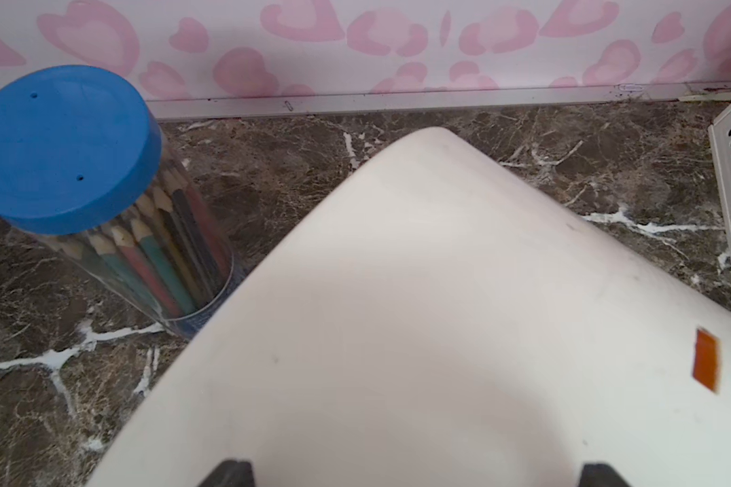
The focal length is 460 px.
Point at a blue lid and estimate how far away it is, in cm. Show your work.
Position in the image: (60, 149)
Edge pixels: (17, 81), (101, 222)
Size in pixels = √((101 − 17)² + (222 − 81)²) = 164 px
Physical size ≈ 6.4 cm
Depth = focal length × physical size ÷ size in pixels = 460 × 6.4 ÷ 164 = 18.0 cm
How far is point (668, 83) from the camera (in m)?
0.49
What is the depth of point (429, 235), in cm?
12.4
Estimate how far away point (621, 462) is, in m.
0.10
